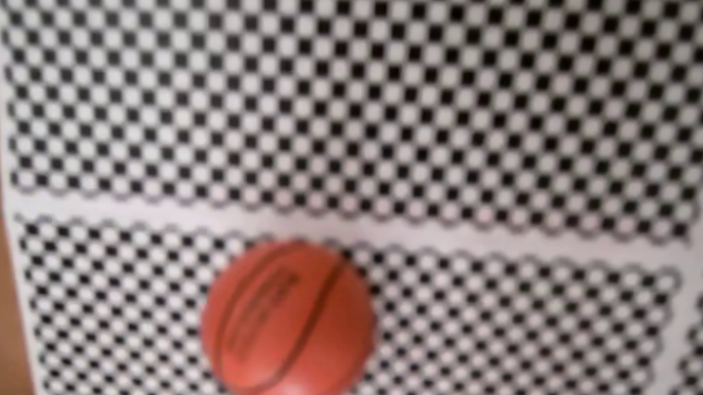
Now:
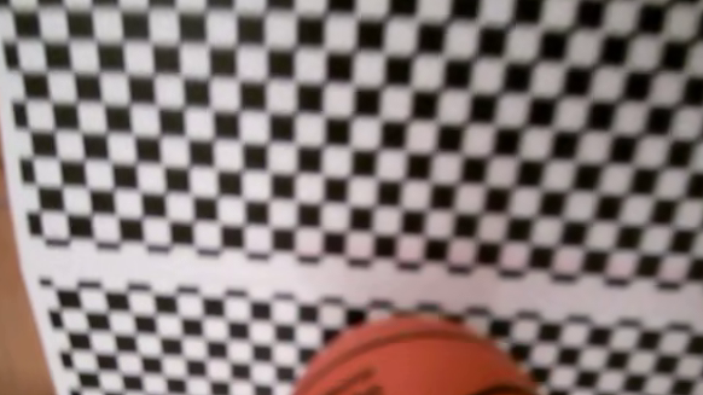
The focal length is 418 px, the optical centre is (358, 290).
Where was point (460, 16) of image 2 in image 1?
[265, 49]
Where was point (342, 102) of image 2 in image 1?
[199, 99]
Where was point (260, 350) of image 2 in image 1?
[156, 269]
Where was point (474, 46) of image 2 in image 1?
[275, 67]
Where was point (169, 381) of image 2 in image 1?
[95, 290]
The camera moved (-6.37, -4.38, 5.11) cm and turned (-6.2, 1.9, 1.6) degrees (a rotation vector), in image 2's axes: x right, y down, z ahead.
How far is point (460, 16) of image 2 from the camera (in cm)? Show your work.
Match in image 1: (265, 49)
Lens distortion: small
Corrected for the turn = (265, 49) rotated by (6.2, -1.9, -1.6) degrees = (235, -15)
Shift in x = 235 - 460 = -225 px
Pixels from centre = 235 - 358 = -123 px
Depth = (focal length × move right - pixels from centre × move ahead) / shift = (418 × (-6.37) - (-123) × 5.11) / (-225) = (-2662.66 - (-628.53)) / (-225) = -2034.13 / (-225) = 9.0 cm
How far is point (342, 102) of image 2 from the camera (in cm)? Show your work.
Match in image 1: (199, 99)
Lens distortion: small
Corrected for the turn = (199, 99) rotated by (6.2, -1.9, -1.6) degrees = (167, 43)
Shift in x = 167 - 342 = -175 px
Pixels from centre = 167 - 358 = -191 px
Depth = (focal length × move right - pixels from centre × move ahead) / shift = (418 × (-6.37) - (-191) × 5.11) / (-175) = (-2662.66 - (-976.01)) / (-175) = -1686.65 / (-175) = 9.6 cm
